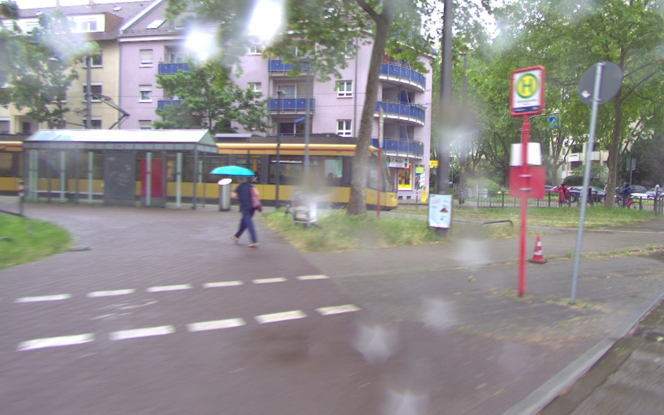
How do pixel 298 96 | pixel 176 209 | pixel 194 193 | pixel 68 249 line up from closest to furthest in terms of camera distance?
pixel 68 249
pixel 176 209
pixel 194 193
pixel 298 96

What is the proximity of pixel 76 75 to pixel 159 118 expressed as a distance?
23.6ft

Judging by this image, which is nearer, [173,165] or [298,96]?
[173,165]

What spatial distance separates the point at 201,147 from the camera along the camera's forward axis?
18366 mm

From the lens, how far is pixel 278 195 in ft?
65.3

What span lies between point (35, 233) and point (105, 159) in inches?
402

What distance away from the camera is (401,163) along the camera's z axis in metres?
35.0

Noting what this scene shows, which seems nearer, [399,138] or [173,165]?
[173,165]

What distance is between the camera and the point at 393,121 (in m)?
35.3

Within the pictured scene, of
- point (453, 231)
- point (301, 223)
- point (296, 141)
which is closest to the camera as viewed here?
point (453, 231)

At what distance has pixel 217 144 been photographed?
20.6 m

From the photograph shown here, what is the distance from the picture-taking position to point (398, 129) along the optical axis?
1386 inches

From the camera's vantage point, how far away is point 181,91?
98.3ft

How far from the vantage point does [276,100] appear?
33.2 metres

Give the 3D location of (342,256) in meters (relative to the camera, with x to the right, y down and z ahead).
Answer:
(0.22, 0.94, 9.08)

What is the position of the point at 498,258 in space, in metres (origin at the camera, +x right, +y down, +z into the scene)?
(3.27, 0.97, 8.71)

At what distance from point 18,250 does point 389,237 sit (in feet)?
24.5

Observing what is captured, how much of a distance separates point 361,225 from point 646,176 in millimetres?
59064

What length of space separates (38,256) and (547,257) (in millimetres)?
9782

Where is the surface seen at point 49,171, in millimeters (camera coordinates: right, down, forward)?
(-11958, -1492, 19884)

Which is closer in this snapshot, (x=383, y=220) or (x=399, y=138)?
(x=383, y=220)

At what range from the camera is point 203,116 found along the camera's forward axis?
32376 mm

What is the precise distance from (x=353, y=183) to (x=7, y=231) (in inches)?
337
